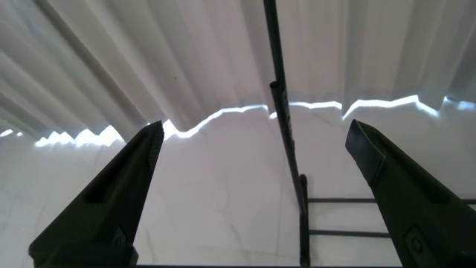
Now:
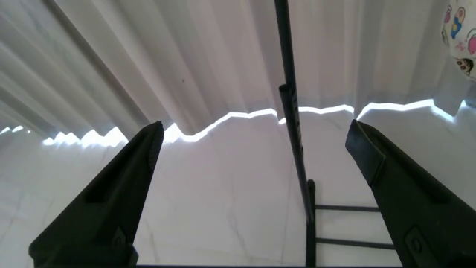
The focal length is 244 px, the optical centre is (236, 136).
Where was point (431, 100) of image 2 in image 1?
[416, 96]
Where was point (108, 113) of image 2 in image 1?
[103, 112]
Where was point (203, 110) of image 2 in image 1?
[195, 106]
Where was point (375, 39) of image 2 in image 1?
[362, 38]
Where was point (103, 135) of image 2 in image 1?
[98, 134]
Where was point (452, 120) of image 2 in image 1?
[436, 114]
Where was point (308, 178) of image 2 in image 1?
[300, 172]
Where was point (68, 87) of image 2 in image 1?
[61, 87]
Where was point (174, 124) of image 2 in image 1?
[168, 121]
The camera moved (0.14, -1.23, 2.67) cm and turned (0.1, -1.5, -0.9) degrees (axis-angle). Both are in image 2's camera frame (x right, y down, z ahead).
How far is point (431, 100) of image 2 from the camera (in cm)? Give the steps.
Same point in image 1: (416, 96)
Lens distortion: small
With the camera's turn undone = (416, 96) rotated by (-0.1, 1.5, 0.9) degrees = (427, 99)
Shift in x = 427 − 431 = -4 px, too small to triangulate
Depth ≈ 115.8 cm
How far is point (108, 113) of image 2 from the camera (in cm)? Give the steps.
Same point in image 1: (103, 112)
Lens distortion: small
With the camera's turn undone = (103, 112) rotated by (-0.1, 1.5, 0.9) degrees = (112, 111)
Shift in x = 112 − 108 = 4 px, too small to triangulate
Depth ≈ 133.7 cm
